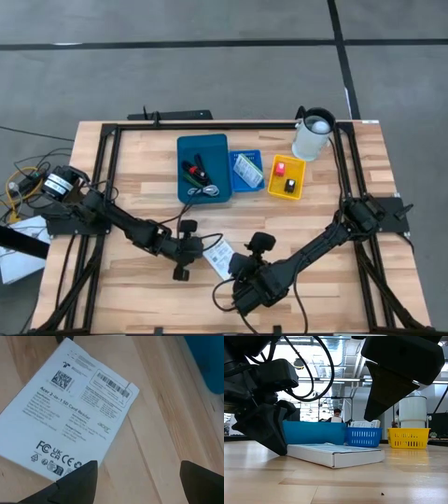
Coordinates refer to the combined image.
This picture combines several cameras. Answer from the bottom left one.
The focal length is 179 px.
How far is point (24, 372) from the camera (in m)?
0.152
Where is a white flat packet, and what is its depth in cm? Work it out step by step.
Position in the image: (59, 413)
Edge pixels: (27, 469), (101, 363)
Size in the image = sqrt((101 - 27)^2 + (469 - 363)^2) = 129 px
Real size: about 11.4 cm
Depth = focal length * real size / size in the image = 179 * 11.4 / 129 = 15.8 cm
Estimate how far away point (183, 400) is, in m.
0.229
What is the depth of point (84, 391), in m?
0.157
